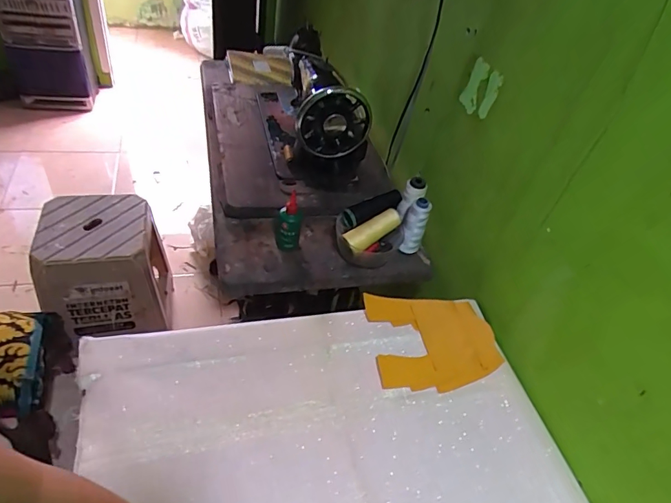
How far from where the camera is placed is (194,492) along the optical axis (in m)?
0.515

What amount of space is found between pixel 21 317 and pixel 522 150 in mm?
1133

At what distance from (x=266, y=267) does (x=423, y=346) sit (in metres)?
0.291

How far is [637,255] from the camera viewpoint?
50.3 centimetres

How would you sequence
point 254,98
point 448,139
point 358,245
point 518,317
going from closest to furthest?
point 518,317
point 358,245
point 448,139
point 254,98

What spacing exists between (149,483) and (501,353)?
52.6 centimetres

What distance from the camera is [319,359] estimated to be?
26.02 inches

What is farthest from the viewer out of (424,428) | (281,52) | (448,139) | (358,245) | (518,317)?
(281,52)

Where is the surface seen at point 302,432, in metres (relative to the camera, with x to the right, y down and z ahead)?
(-0.042, 0.233, 0.582)

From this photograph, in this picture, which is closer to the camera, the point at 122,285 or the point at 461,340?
the point at 461,340

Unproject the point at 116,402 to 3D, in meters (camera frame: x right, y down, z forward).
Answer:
(-0.277, 0.191, 0.570)

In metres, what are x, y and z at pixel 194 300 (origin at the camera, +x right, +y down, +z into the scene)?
(-0.517, 0.179, 1.657)

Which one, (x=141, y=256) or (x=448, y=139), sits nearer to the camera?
(x=448, y=139)

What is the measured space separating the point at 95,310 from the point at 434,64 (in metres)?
1.076

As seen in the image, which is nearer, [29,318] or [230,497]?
[230,497]

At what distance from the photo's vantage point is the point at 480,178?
2.684 ft

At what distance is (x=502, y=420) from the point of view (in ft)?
2.096

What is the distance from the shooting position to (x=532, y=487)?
0.578m

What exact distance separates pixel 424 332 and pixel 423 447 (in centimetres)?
17.8

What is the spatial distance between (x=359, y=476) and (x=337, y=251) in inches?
15.45

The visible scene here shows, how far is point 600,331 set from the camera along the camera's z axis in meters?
0.564

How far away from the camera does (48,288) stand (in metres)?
1.195

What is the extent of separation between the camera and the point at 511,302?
72.5cm
